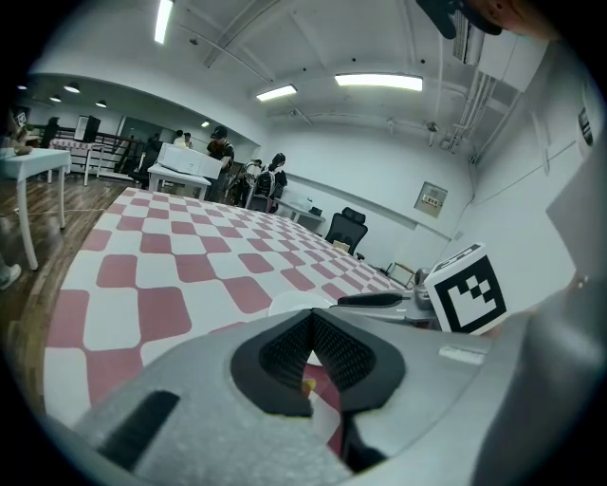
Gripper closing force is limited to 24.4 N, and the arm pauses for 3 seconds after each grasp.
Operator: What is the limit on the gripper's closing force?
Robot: 24.4 N
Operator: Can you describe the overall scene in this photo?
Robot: A gripper is held over a long table with a checkered covering in a large, white-walled room. Several people stand around in the background near other white tables, and an empty black office chair is beyond the far end of the table. Bright strip lights hang from the ceiling.
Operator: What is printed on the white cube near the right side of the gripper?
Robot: It has a black and white square marker pattern made of blocky shapes.
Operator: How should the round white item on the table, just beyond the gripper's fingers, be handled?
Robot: Grip it gently by its rim and keep it level while lifting it.
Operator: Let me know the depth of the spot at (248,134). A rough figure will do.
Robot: That's 12 feet.
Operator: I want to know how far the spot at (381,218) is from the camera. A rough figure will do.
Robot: Around 8 feet.
